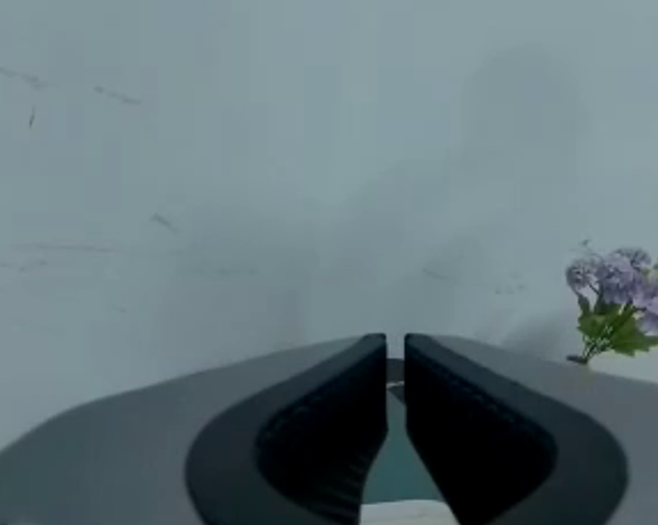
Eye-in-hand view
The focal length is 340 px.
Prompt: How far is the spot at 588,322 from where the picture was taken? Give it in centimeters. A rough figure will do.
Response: About 38 centimeters from the camera.

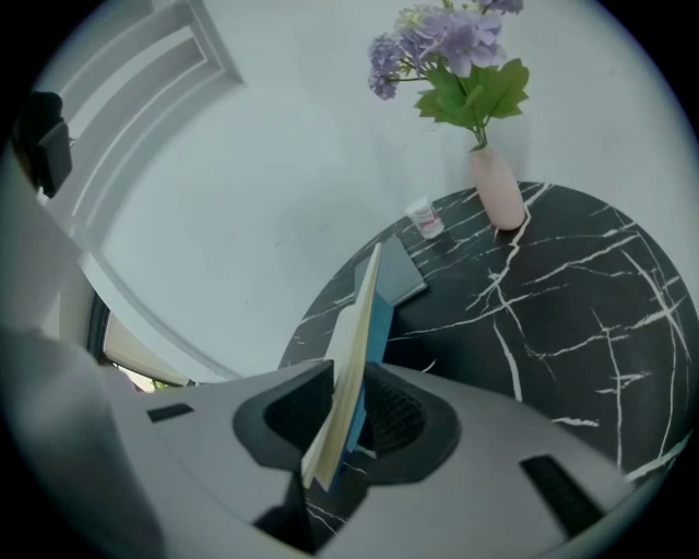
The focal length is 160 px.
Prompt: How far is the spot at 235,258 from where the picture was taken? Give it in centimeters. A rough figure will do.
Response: About 51 centimeters from the camera.

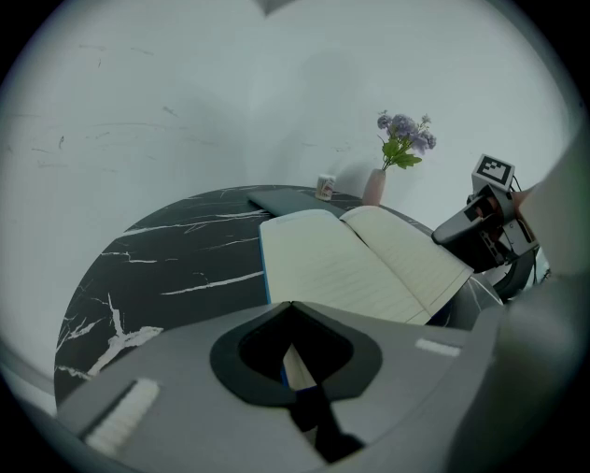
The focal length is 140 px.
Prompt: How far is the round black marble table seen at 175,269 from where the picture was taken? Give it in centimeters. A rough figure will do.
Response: About 13 centimeters from the camera.

